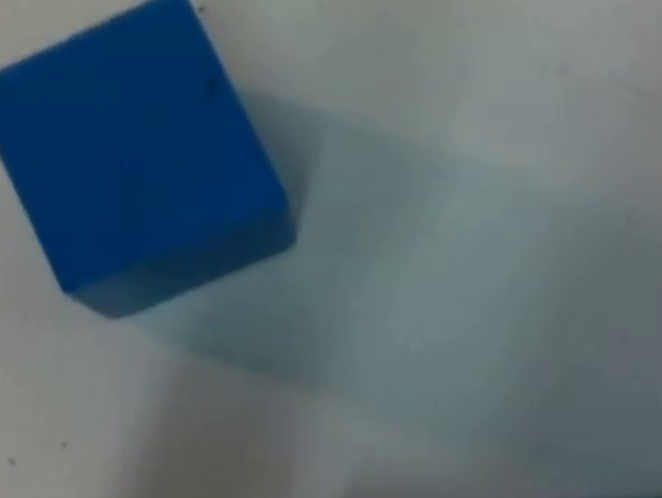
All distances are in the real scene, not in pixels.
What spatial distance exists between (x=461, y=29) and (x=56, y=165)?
0.213 feet

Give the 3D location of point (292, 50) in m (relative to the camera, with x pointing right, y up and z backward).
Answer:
(-0.006, 0.029, -0.146)

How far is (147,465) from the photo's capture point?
0.440 feet

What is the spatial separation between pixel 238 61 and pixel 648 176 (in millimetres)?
62

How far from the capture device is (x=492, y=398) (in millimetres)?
135

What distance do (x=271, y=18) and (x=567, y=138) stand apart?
1.84 inches

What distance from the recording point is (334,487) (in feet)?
0.437

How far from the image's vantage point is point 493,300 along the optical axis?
13.8cm

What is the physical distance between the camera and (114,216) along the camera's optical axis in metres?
0.113

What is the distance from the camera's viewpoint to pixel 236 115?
116 mm

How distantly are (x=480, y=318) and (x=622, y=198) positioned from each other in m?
0.027

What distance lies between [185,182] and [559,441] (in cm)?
6.3

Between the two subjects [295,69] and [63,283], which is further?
[295,69]

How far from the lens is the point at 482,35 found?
146mm

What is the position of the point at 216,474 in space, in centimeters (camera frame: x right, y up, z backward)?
(-1.6, -3.2, -13.4)

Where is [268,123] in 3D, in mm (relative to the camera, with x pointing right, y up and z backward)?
(-9, 18, -144)

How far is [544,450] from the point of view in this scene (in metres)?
0.134

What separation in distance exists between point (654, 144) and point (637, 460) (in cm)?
4.5

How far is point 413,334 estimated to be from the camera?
0.137 m

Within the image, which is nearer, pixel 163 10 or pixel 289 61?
pixel 163 10
